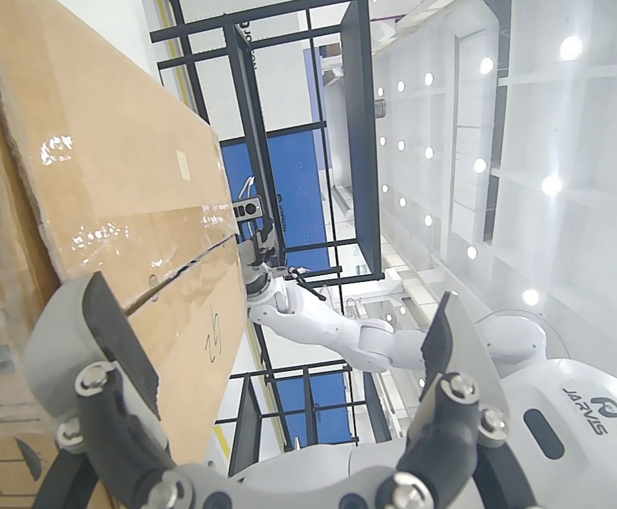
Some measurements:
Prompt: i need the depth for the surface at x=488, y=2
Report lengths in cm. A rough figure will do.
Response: Looks like 425 cm.

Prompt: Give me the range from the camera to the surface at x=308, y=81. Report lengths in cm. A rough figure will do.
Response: It's roughly 285 cm from the lens.

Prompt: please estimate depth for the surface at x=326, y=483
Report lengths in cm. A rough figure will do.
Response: Approximately 43 cm.

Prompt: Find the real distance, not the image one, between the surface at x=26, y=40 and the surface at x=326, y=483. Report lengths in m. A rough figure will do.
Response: roughly 0.53 m

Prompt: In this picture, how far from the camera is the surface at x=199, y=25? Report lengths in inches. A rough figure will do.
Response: 32 in, roughly.

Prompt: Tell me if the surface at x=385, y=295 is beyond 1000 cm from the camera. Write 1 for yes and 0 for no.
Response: 0

